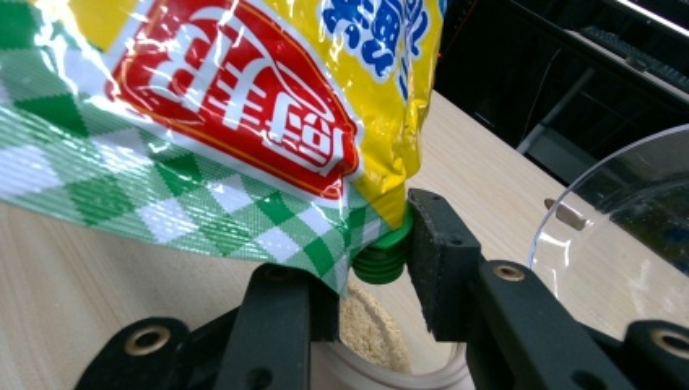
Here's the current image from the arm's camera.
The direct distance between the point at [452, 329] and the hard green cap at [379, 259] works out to 2.4 cm.
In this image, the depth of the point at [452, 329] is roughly 8.0 cm.
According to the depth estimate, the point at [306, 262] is 6.3 cm from the camera.
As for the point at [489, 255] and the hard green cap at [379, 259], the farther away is the point at [489, 255].
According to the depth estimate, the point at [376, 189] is 7.6 cm from the camera.
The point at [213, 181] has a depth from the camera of 6.7 cm.
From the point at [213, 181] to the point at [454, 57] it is 212.8 cm.
